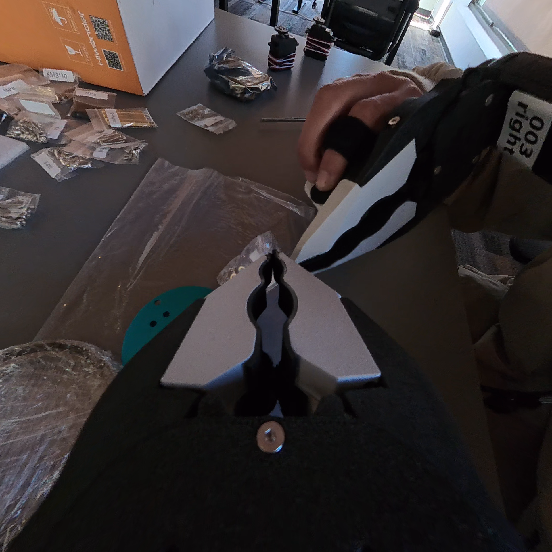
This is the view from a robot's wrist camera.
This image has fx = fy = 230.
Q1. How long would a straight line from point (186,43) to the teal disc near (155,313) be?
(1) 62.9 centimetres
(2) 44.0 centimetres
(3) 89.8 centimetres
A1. (2)

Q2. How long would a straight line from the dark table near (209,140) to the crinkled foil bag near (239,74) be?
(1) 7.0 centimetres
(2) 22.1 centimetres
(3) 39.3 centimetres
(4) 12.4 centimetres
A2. (4)

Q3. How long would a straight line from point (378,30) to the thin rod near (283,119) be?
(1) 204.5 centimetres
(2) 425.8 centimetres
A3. (1)

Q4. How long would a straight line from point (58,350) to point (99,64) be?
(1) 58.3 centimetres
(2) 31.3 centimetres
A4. (2)

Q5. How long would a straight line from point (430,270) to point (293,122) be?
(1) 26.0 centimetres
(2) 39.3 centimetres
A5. (1)

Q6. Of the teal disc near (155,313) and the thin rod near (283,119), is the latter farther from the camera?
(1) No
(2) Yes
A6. (2)

